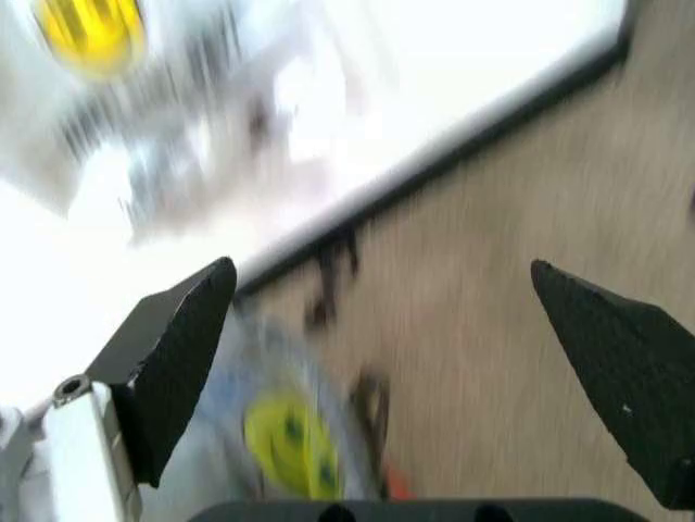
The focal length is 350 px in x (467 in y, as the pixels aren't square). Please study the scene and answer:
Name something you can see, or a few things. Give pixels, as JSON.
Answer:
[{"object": "garbage bag", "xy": [286, 440]}]

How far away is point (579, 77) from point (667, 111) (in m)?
0.100

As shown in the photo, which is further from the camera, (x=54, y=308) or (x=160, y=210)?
(x=54, y=308)

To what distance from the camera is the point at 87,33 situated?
31.1 cm

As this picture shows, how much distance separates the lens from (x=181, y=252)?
495 millimetres

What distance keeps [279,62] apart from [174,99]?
0.119 m

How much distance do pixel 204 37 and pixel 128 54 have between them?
0.266 feet

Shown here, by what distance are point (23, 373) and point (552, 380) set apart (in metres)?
0.776

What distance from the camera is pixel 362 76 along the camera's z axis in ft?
1.275

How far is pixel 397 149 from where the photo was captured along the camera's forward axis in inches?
18.65

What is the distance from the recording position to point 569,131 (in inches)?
18.28

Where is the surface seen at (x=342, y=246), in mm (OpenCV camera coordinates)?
(-3, -21, 548)

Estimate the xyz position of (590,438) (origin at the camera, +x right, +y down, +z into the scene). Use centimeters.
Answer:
(23.8, 12.7, 33.8)

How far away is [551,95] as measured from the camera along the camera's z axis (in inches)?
18.34

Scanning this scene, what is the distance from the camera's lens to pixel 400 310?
471mm

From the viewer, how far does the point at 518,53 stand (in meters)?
0.419

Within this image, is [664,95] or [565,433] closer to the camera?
[565,433]

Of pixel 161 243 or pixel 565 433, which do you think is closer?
pixel 565 433
